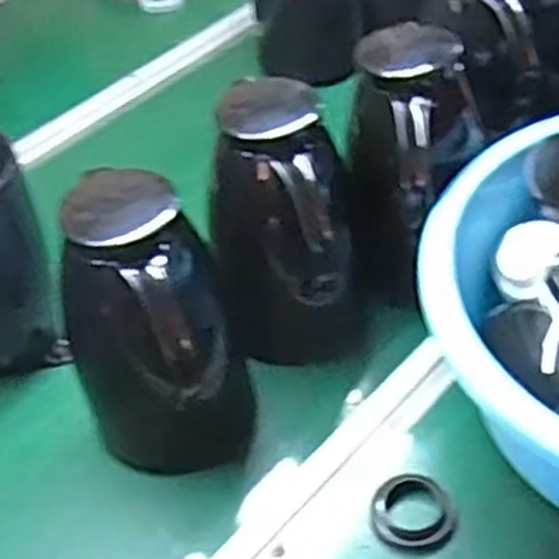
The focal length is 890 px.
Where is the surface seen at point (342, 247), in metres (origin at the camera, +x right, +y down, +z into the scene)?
(0.050, -0.025, 0.709)

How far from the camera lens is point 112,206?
57.1 centimetres

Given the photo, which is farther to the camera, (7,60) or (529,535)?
(7,60)

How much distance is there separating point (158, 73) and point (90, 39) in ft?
0.852

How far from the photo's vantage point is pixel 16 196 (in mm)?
696

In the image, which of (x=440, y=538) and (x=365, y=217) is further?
(x=365, y=217)

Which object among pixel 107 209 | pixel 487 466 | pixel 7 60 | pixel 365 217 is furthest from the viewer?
pixel 7 60

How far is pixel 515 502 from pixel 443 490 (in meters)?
0.051

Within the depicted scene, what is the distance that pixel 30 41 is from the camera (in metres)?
1.272

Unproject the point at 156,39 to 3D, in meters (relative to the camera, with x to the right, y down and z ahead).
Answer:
(-0.181, -0.355, 1.340)

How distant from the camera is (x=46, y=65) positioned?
4.227 feet

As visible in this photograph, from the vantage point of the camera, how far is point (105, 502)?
683 mm

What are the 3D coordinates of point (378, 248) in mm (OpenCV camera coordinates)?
(83, -25, 746)

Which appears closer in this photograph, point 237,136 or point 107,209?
point 107,209

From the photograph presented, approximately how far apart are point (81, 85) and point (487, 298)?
32.50 inches

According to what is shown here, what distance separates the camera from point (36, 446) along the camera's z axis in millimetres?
717

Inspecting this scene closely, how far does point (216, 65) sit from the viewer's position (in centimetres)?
105.9

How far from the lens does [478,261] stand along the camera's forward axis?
0.692 m

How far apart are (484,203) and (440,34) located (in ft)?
0.443

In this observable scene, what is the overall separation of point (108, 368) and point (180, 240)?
0.357 ft

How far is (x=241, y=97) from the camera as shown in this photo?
679 mm

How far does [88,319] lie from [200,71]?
526 millimetres

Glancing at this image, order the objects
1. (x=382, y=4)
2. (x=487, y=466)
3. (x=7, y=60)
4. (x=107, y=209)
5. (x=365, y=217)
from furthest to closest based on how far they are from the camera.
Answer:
(x=7, y=60) > (x=382, y=4) > (x=365, y=217) > (x=487, y=466) > (x=107, y=209)
